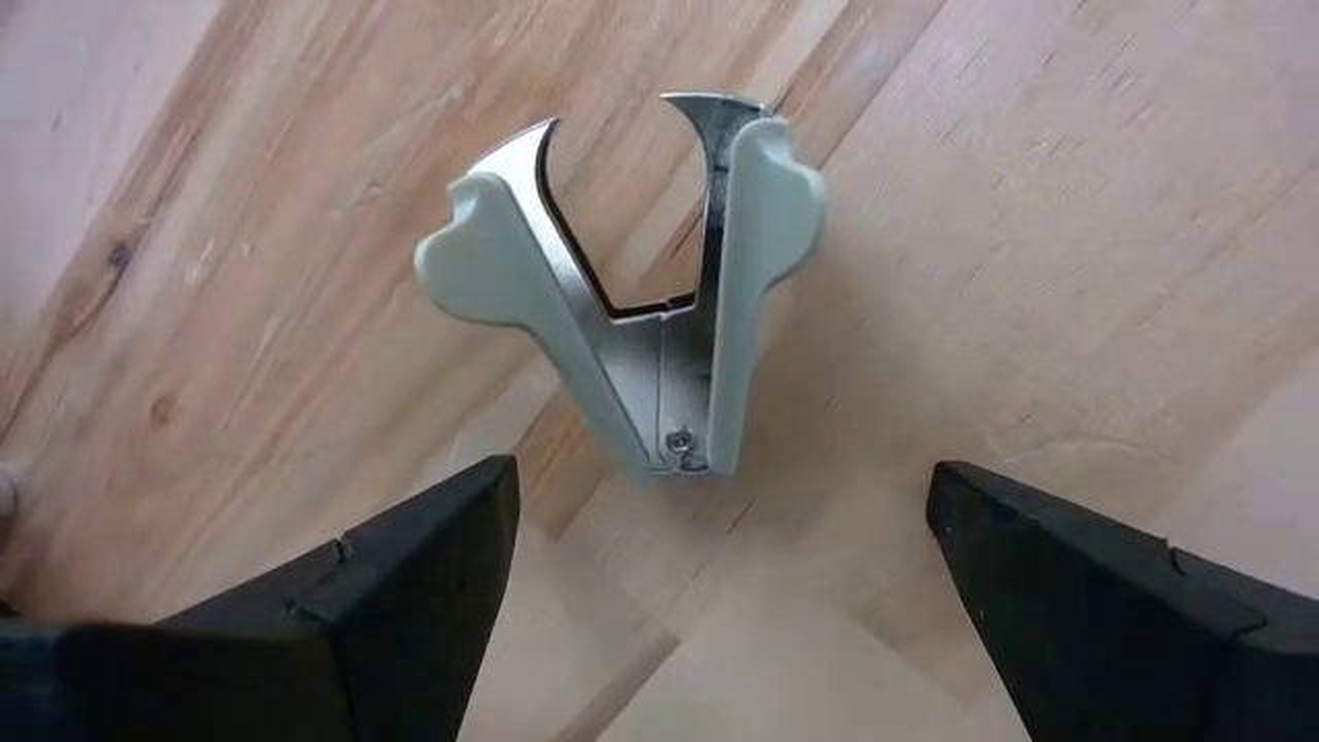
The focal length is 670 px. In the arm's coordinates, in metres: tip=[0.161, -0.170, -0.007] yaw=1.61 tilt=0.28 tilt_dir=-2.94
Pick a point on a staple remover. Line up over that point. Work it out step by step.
Staple remover: at (635, 367)
Going straight down, the gripper lands at: (725, 489)
Gap right in the picture ~ -0.014 m
Gap up in the picture ~ 0.022 m
Picture right, in the arm's axes = (cos(yaw), sin(yaw)) = (cos(1.61), sin(1.61)) = (-0.039, 0.999)
Picture up, in the arm's axes = (-sin(yaw), cos(yaw)) = (-0.999, -0.039)
Move = gap right * picture right + gap up * picture up = -0.014 * (-0.039, 0.999) + 0.022 * (-0.999, -0.039) = (-0.021, -0.015) m
Target = tip + move = (0.161, -0.170) + (-0.021, -0.015) = (0.140, -0.185) m
Length of the move = sqrt((-0.021)**2 + (-0.015)**2) = 0.026 m
Lined up to begin with (within 0.02 m)? 0.026 >= 0.02, so no
